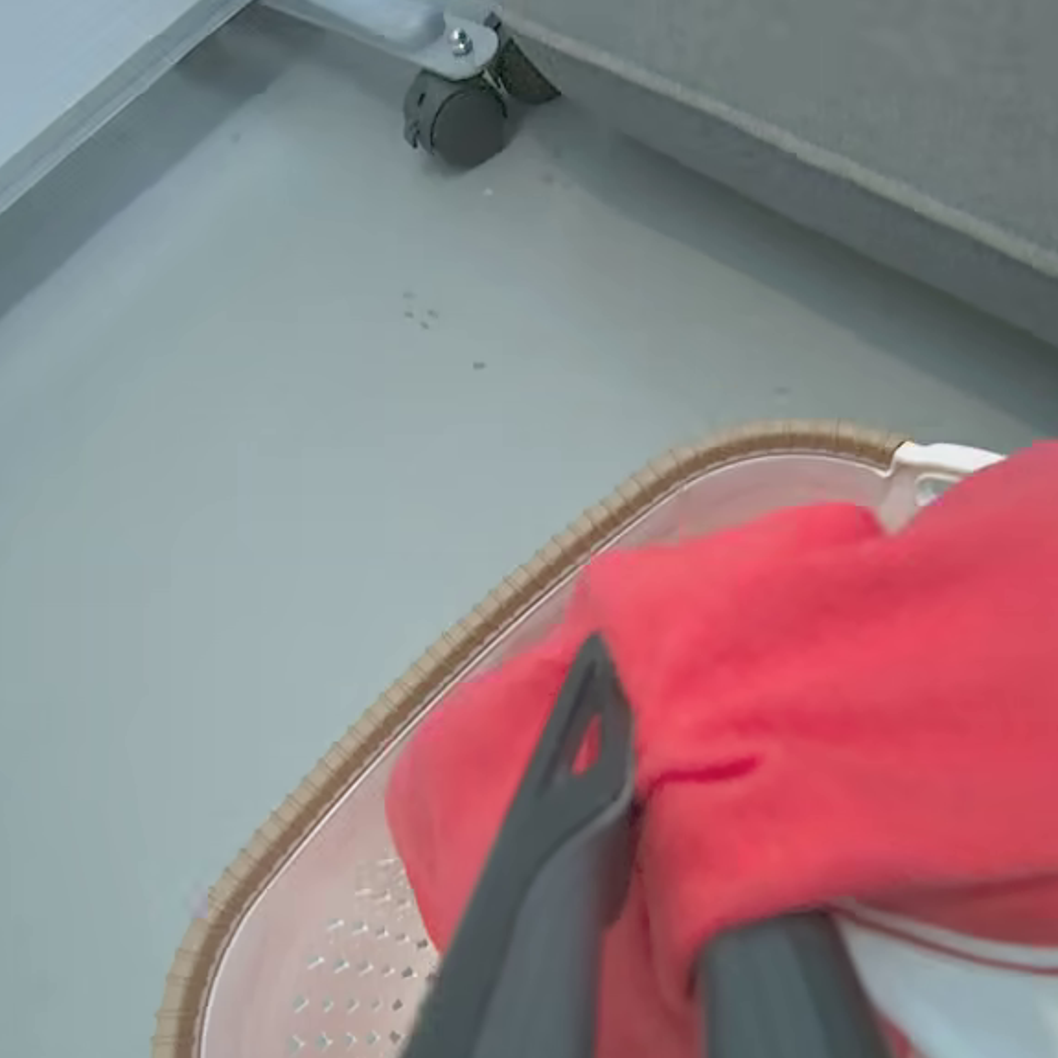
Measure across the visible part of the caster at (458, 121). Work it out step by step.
Real span ≈ 6.2 cm
Edges: (404, 115), (507, 127)
Span in the image = √((507 − 404)² + (127 − 115)²) = 104 px
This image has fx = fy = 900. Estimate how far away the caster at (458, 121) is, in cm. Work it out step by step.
Depth = focal length × real span ÷ span in the image = 900 × 6.2 ÷ 104 = 53.7 cm
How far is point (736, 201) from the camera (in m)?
0.521
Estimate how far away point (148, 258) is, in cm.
58.2
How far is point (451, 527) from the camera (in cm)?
46.9
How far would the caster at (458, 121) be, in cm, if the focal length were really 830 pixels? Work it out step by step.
Depth = focal length × real span ÷ span in the image = 830 × 6.2 ÷ 104 = 49.5 cm
